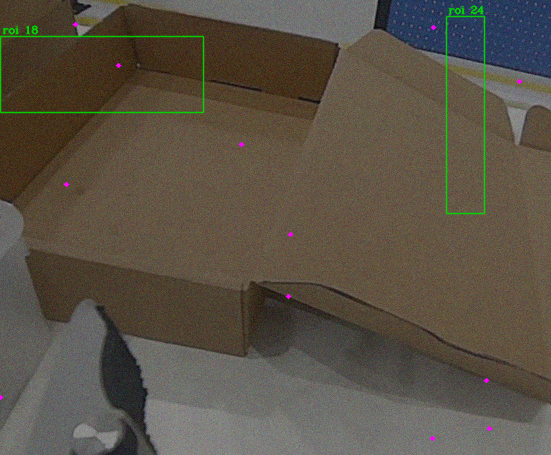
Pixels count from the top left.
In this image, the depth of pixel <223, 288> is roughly 28 cm.
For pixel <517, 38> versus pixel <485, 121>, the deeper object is pixel <517, 38>.
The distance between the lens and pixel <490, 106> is 51 cm.
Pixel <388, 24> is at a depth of 238 cm.
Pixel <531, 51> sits 225 cm from the camera.
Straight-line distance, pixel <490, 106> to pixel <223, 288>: 38 cm.
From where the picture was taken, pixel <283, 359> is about 32 cm away.
